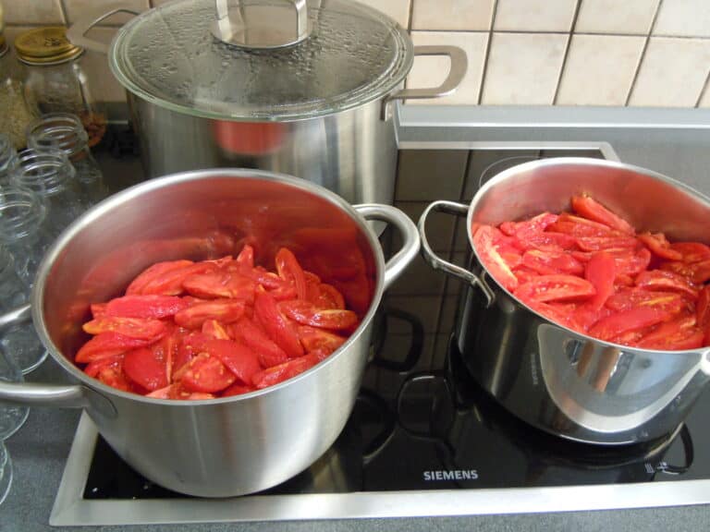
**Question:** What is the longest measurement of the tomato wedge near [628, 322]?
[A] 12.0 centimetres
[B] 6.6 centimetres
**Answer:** [B]

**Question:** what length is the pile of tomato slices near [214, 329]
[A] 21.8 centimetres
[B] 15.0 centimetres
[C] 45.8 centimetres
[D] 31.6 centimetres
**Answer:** [A]

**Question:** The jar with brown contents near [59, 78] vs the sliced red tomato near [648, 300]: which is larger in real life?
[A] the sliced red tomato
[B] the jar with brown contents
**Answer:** [B]

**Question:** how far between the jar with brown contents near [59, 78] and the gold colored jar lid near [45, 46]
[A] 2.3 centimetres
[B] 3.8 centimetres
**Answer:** [B]

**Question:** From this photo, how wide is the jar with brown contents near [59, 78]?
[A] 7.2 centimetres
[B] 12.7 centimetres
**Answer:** [A]

